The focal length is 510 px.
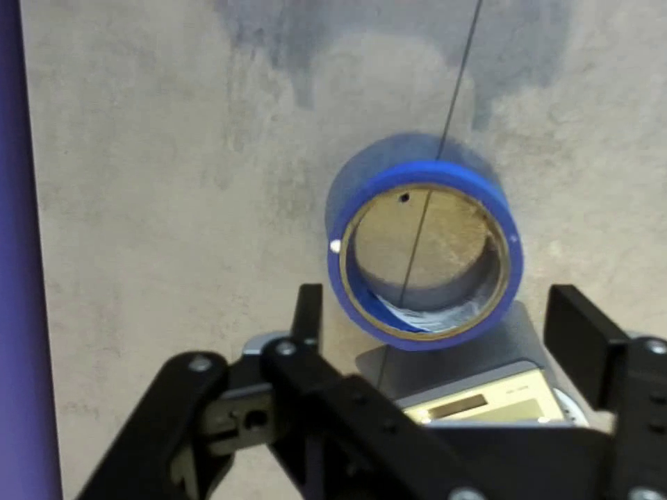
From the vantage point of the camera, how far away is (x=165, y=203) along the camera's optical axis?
0.298 m

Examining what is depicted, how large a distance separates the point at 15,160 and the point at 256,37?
0.176 m

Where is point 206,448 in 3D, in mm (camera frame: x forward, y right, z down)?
(111, -27, 43)

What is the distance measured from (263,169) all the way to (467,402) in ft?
0.536

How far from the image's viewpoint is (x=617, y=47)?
0.736 ft

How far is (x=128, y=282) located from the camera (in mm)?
324

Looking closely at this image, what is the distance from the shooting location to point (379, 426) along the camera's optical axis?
0.086m

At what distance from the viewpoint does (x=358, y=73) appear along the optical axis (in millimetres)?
251

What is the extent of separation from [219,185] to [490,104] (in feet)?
0.491

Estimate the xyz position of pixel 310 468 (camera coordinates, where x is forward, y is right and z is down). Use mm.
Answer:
(101, -5, 43)

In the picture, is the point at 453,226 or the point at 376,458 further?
the point at 453,226

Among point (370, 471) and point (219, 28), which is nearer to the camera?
point (370, 471)

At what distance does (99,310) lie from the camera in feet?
1.105

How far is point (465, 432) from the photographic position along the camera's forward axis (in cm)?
9.3

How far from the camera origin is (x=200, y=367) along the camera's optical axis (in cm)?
11.0

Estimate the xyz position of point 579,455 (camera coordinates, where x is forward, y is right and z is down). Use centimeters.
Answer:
(8.7, 4.2, 3.6)

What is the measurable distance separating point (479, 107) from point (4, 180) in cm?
28.3

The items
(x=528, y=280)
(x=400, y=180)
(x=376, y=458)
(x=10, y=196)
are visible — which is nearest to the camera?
(x=376, y=458)

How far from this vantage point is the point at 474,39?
0.771ft

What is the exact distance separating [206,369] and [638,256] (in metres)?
0.233

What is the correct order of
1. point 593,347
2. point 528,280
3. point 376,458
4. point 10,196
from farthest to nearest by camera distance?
point 10,196
point 528,280
point 593,347
point 376,458

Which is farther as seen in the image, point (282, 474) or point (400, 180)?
point (282, 474)

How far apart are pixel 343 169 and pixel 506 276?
0.324 feet
